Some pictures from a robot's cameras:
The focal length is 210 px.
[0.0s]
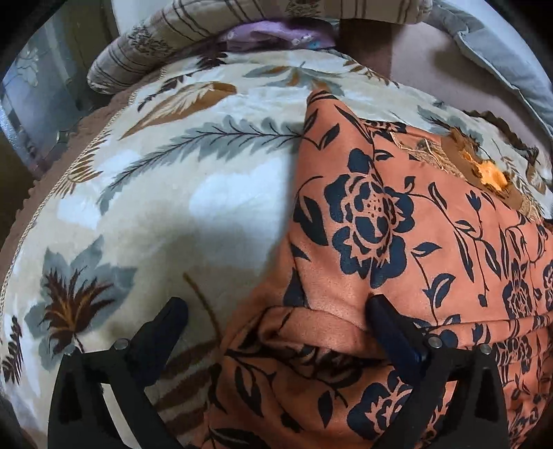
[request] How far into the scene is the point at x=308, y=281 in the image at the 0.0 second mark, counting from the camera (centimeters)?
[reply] I'd estimate 9 cm.
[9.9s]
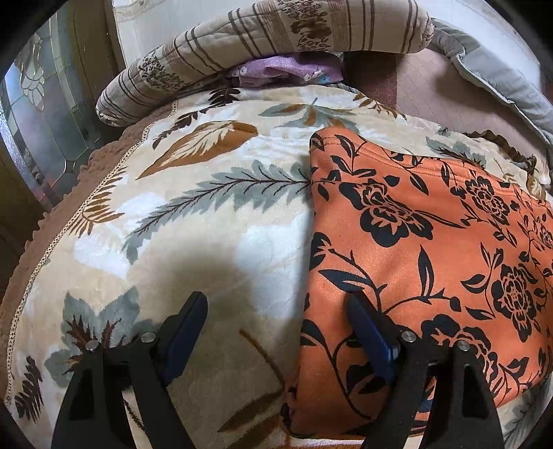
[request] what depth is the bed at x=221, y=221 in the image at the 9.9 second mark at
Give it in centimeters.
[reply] 17 cm.
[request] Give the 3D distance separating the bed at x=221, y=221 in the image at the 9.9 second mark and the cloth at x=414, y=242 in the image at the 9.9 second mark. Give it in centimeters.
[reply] Estimated: 15 cm.
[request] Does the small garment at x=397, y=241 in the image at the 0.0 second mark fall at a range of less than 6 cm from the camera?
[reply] No.
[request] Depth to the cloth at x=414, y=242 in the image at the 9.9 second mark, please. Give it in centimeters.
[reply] Looks like 12 cm.
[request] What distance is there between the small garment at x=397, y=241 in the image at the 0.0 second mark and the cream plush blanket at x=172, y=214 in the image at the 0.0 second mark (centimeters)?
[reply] Around 15 cm.
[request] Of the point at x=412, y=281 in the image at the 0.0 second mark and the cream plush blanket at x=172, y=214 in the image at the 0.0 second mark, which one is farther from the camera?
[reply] The cream plush blanket at x=172, y=214 in the image at the 0.0 second mark.
